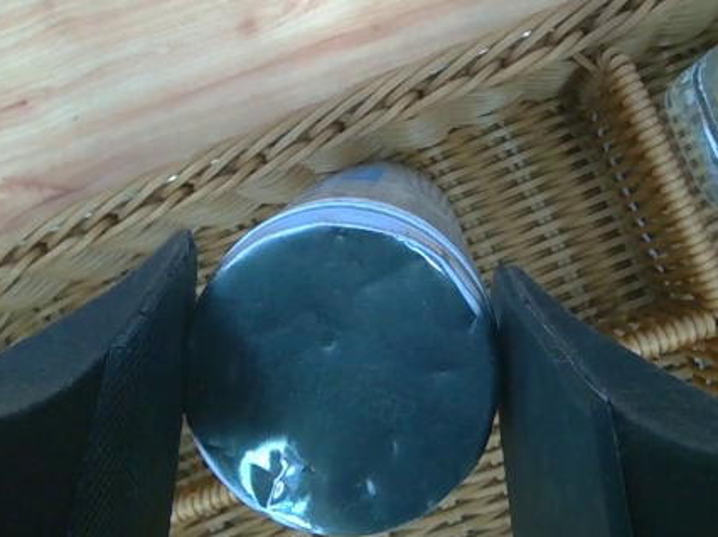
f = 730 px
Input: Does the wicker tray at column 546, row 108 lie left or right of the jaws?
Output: Right, as far as I can tell.
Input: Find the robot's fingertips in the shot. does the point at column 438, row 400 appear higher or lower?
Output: In the shot, the point at column 438, row 400 appears lower than the robot's fingertips.
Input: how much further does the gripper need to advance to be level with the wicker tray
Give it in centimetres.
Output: 11.7 cm.
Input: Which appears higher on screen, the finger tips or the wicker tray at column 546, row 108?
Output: The wicker tray at column 546, row 108 is higher in the shot.
